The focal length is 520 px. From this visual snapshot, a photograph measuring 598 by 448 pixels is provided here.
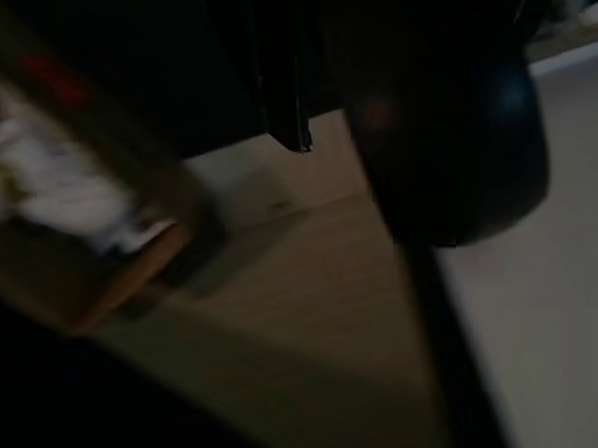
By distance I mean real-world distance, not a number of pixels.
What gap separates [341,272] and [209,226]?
0.240 meters

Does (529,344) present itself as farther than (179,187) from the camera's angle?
No

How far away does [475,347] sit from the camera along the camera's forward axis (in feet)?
1.113

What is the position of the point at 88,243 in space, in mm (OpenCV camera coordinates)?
(-335, 31, 828)

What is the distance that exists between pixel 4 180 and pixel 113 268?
0.743 feet

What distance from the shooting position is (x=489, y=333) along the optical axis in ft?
1.150

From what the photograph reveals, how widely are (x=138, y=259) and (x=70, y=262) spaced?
126 millimetres

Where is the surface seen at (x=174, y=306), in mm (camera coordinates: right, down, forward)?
(-226, 149, 940)

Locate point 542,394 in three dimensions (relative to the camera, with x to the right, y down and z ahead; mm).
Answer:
(142, 100, 301)

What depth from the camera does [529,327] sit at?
0.345m

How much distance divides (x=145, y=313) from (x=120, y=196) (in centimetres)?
30.1

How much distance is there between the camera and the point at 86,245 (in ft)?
2.764

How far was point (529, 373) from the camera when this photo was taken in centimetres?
31.6

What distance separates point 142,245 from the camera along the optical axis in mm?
812

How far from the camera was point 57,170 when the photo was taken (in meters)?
0.698

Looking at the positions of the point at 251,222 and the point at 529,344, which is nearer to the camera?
the point at 529,344

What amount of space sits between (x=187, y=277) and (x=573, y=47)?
695 millimetres

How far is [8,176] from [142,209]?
0.182 m

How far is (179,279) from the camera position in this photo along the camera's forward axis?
915 mm

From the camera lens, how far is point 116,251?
852 mm
